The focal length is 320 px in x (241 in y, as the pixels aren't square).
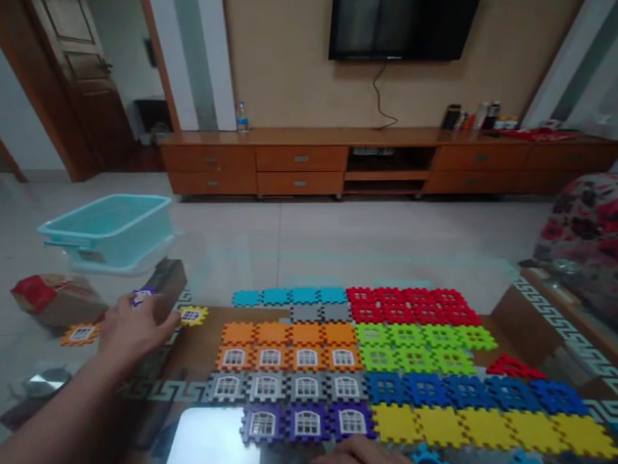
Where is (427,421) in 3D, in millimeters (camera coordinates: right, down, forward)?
(143, 303, 378)

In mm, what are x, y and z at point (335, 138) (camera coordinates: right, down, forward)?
(155, -729, 1946)

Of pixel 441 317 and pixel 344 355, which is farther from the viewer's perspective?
pixel 441 317

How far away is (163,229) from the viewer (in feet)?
2.476

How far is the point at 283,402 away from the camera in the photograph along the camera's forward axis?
1.286 ft

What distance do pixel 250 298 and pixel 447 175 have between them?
1625 mm

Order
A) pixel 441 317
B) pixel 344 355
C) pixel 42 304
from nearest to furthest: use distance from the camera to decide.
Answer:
pixel 344 355, pixel 441 317, pixel 42 304

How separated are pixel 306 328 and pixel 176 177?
65.73 inches

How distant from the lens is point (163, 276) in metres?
0.791

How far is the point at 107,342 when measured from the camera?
0.406 m

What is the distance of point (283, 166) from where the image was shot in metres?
1.854

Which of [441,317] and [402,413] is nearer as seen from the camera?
[402,413]

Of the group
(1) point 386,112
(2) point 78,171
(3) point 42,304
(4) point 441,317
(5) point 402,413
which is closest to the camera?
(5) point 402,413

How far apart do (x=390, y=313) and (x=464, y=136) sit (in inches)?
88.02

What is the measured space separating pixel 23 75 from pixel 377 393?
2703 millimetres

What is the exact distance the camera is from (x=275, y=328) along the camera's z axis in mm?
510

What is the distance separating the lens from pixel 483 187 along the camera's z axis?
185.7 centimetres

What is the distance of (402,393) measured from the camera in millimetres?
412

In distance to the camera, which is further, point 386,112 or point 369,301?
point 386,112

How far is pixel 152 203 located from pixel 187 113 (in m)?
1.515

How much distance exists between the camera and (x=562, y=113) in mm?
2012

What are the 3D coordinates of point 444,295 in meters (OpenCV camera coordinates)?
(0.255, 0.160, 0.609)

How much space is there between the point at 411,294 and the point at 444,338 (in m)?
0.130
